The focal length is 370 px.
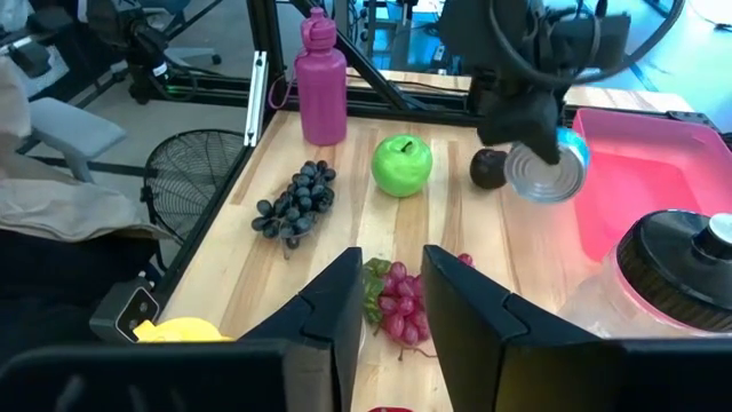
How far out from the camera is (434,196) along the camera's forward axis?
51.7 cm

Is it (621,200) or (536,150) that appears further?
(621,200)

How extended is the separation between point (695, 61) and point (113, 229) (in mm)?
3870

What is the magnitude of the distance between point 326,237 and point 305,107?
0.682 ft

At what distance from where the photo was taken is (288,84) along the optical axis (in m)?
0.63

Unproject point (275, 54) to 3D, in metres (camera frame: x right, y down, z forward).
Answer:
(-0.142, -0.238, 0.596)

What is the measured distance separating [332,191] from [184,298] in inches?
8.39

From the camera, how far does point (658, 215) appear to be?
210 millimetres

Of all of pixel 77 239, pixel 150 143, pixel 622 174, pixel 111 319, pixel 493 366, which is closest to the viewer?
pixel 493 366

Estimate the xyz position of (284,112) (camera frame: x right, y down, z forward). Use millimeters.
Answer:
(-141, -160, 661)

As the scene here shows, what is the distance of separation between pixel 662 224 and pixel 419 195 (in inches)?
12.89

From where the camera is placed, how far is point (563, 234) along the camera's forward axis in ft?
1.54

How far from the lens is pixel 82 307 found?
53.5 centimetres

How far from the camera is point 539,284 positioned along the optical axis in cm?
41.8

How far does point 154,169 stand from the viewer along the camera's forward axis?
117.0 cm

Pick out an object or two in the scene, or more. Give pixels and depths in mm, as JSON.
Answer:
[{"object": "held can", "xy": [548, 171], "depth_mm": 386}]

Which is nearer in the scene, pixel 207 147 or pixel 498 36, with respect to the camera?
pixel 498 36

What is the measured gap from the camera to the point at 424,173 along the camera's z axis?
47.9 centimetres
